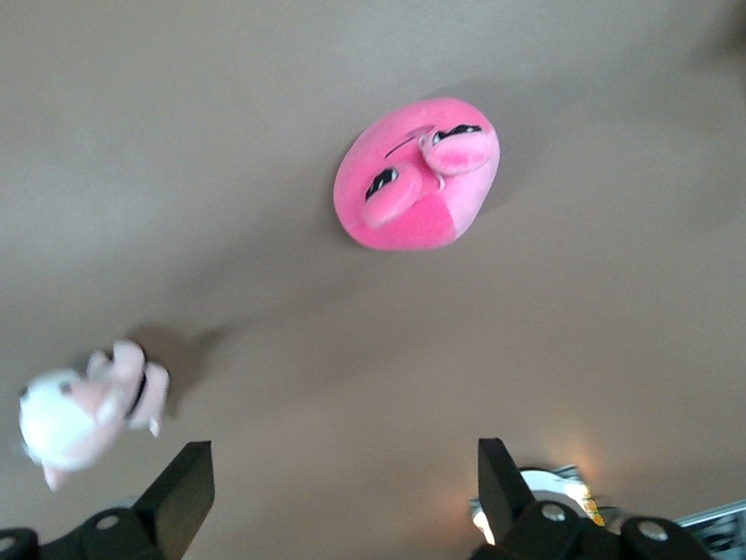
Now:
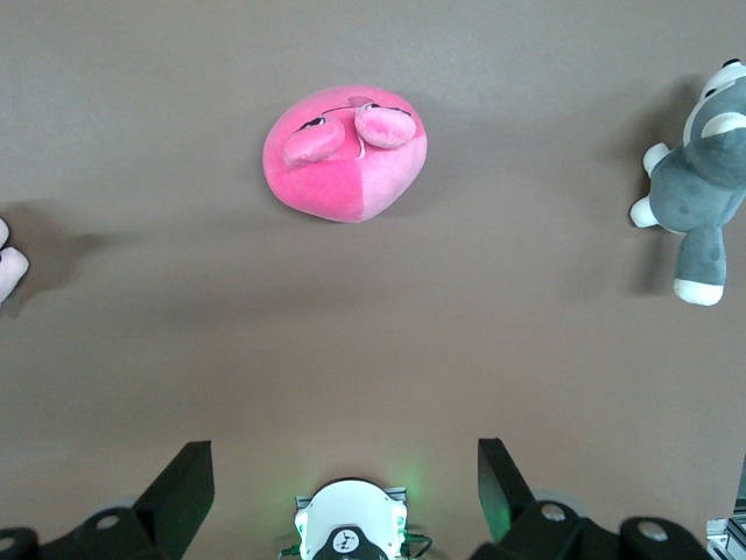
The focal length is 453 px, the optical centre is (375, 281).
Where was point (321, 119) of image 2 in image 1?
[391, 171]
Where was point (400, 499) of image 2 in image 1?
[571, 476]
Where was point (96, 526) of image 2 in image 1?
on the gripper
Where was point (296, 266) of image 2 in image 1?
[400, 295]
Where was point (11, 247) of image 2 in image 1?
[150, 365]
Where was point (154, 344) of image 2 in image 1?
[295, 405]
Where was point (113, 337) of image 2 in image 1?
[258, 410]
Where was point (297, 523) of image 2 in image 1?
[476, 521]
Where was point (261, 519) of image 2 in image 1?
[443, 525]
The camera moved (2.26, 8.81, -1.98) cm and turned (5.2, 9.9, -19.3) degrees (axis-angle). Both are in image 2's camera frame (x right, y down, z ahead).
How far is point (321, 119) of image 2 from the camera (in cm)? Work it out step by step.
Same point in image 1: (391, 171)
Lens distortion: small
With the camera's turn undone = (391, 171) rotated by (-5.2, -9.9, 19.3) degrees = (342, 211)
Disparity in y = 211 − 119 = 92 px
Pixels from centre = 211 − 281 = -70 px
Depth = (focal length × move down − pixels from centre × move ahead) / disparity = (453 × 8.81 − (-70) × (-1.98)) / 92 = (3990.93 − 138.6) / 92 = 3852.33 / 92 = 41.9 cm
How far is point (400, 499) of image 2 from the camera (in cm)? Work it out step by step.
Same point in image 1: (571, 476)
Lens distortion: small
With the camera's turn undone = (571, 476) rotated by (-5.2, -9.9, 19.3) degrees = (412, 558)
Disparity in y = 558 − 499 = 59 px
Pixels from centre = 558 − 281 = 277 px
Depth = (focal length × move down − pixels from centre × move ahead) / disparity = (453 × 8.81 − 277 × (-1.98)) / 59 = (3990.93 − (-548.46)) / 59 = 4539.39 / 59 = 76.9 cm
